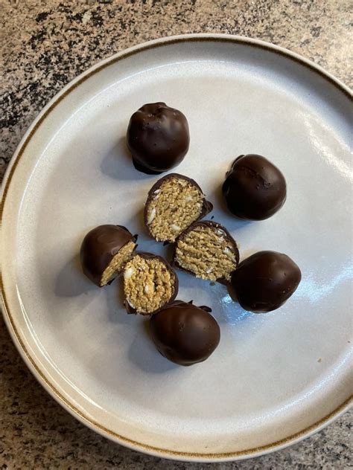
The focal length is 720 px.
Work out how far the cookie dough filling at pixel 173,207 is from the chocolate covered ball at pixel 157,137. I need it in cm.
about 4.3 cm

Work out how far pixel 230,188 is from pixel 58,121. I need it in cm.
about 10.6 cm

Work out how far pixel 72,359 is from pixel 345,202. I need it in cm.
about 18.0 cm

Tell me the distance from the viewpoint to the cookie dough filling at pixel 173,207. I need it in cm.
about 41.1 cm

